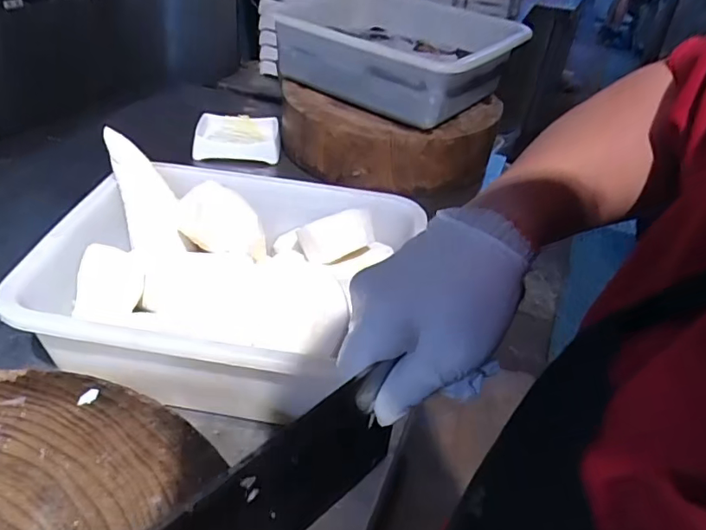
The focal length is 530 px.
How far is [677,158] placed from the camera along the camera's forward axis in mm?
314

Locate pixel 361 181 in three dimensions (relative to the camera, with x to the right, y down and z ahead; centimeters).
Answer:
(1.2, -13.6, 87.4)

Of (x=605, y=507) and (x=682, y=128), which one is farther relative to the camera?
(x=682, y=128)

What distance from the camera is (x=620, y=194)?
1.085 feet

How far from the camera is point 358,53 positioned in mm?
801

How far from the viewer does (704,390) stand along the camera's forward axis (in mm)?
188

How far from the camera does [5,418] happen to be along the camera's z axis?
0.377 meters

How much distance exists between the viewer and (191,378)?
0.477 m

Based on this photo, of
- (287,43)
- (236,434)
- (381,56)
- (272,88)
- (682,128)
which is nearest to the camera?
(682,128)

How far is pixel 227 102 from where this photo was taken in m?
1.107

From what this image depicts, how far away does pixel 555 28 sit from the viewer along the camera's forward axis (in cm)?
233.4

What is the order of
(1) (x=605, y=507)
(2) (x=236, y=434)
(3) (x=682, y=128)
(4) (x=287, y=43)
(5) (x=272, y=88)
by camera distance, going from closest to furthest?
(1) (x=605, y=507), (3) (x=682, y=128), (2) (x=236, y=434), (4) (x=287, y=43), (5) (x=272, y=88)

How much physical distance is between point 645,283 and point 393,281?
11.5cm

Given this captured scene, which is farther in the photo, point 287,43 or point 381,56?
point 287,43

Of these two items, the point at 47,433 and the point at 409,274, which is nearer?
the point at 409,274

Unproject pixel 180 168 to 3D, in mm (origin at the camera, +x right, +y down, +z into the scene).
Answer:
(-211, -118, 639)

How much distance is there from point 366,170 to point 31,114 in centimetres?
104.1

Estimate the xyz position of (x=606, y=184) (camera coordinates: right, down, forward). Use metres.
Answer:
(0.147, -0.047, 0.326)

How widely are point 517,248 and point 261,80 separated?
1.044 metres

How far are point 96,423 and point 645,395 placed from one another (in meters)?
0.356

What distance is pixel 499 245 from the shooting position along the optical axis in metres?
0.274

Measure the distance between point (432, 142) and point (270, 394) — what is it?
1.709 ft

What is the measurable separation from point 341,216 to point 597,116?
0.283m
